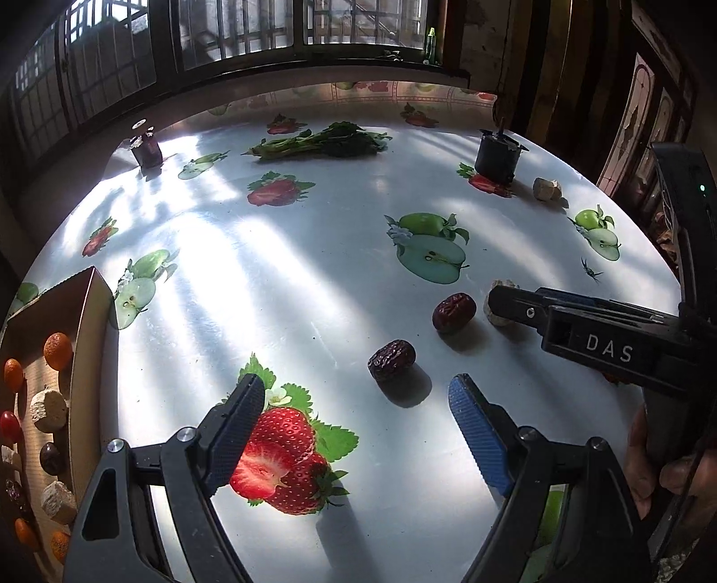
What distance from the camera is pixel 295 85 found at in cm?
84.2

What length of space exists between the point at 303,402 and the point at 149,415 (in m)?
0.105

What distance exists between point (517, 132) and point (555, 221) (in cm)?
118.1

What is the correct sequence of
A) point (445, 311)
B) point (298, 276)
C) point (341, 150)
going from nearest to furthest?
1. point (445, 311)
2. point (298, 276)
3. point (341, 150)

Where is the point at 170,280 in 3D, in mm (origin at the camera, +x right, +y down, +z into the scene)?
(-158, -18, 194)

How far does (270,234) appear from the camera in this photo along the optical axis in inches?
8.97

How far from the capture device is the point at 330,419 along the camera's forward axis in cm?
13.8

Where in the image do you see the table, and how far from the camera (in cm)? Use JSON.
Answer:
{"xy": [314, 278], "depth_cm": 19.7}

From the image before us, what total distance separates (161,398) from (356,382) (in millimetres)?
127

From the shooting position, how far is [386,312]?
0.180 meters

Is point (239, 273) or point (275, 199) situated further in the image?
point (275, 199)

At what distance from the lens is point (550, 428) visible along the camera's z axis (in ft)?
0.421

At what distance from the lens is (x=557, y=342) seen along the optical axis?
0.294ft

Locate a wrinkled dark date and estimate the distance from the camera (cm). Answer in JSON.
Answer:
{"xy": [391, 360], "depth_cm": 14.2}

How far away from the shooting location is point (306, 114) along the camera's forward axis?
17.54 inches

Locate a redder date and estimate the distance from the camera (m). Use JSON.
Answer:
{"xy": [454, 312], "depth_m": 0.162}

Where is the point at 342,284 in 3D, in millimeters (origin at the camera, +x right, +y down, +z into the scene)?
(-11, -12, 194)

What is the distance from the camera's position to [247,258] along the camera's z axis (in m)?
0.209

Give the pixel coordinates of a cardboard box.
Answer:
[85, 359]

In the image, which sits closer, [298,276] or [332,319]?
[332,319]

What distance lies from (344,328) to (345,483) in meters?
0.093
